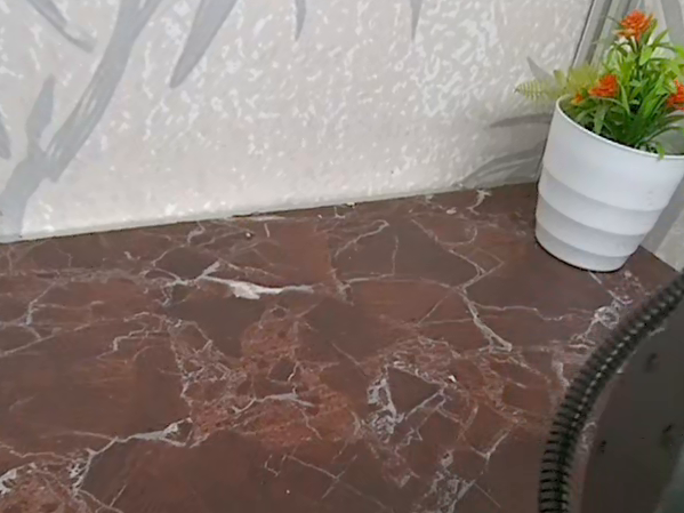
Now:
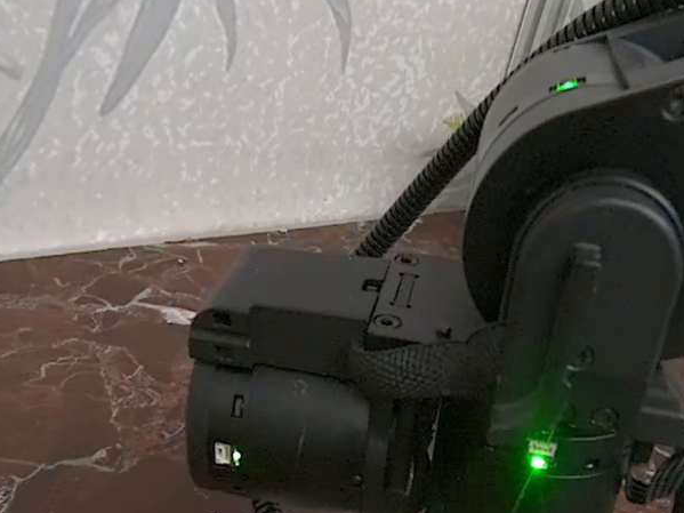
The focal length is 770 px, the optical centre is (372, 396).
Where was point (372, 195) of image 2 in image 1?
[439, 167]
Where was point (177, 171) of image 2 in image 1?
[245, 144]
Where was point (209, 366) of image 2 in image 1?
moved
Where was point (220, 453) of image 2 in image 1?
moved
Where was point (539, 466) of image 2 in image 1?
moved
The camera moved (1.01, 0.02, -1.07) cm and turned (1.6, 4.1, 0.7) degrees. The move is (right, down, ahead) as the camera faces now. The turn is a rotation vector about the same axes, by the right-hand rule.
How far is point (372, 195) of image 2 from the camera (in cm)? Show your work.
In image 1: (439, 167)
Lens distortion: small, but non-square pixels can throw off triangulation
Depth by eye ~ 84.8 cm
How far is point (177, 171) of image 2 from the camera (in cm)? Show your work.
In image 1: (245, 144)
Lens distortion: small, but non-square pixels can throw off triangulation
Depth by eye ~ 68.4 cm
